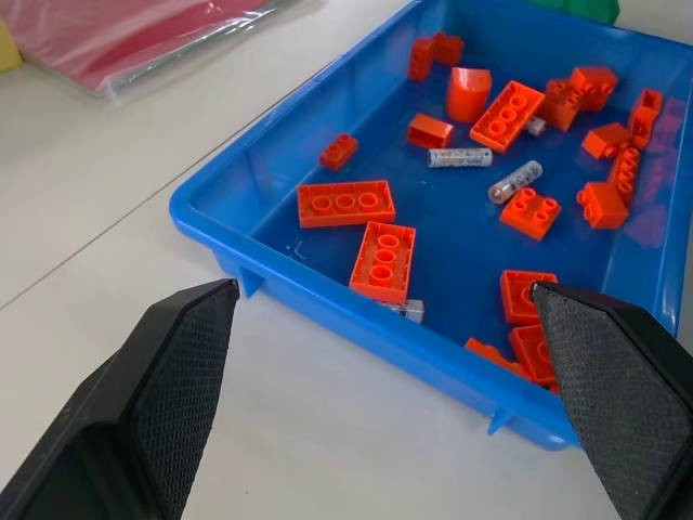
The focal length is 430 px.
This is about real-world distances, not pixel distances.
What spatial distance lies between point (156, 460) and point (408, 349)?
0.116 metres

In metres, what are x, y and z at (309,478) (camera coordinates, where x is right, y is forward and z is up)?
(-0.015, 0.182, -0.091)

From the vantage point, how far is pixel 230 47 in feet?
1.315

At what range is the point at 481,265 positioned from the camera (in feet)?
0.821

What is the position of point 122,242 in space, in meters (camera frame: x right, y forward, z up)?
(-0.133, 0.252, 0.015)

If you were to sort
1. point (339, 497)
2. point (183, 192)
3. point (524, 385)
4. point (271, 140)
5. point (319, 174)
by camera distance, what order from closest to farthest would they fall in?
point (524, 385) < point (339, 497) < point (183, 192) < point (271, 140) < point (319, 174)

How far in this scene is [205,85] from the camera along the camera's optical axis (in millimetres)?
359

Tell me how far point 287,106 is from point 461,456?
0.206m

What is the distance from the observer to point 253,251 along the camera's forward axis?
0.185m

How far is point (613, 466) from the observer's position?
0.072m

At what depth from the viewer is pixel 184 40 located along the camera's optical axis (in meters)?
0.380

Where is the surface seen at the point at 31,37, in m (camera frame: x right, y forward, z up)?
(-0.265, 0.354, 0.196)

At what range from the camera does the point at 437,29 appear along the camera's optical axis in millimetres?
377

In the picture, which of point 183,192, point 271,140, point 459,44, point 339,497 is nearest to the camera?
point 339,497

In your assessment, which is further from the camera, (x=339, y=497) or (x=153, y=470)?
(x=339, y=497)

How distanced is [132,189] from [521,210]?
0.251 m

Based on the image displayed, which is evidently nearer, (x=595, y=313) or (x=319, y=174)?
(x=595, y=313)

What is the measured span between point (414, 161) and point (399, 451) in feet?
0.640

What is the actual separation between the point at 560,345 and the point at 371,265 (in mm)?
146

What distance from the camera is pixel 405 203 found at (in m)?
0.279

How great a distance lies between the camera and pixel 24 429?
0.188 metres

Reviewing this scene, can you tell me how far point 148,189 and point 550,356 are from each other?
265mm

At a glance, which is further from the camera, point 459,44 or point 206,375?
point 459,44
